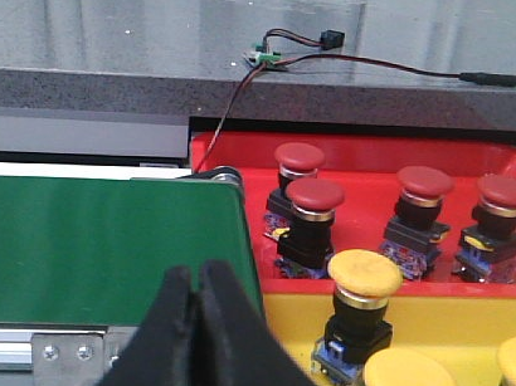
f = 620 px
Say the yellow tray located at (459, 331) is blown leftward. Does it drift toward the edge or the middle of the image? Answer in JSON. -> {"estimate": "the middle"}
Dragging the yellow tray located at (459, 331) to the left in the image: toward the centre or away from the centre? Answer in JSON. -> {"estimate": "toward the centre"}
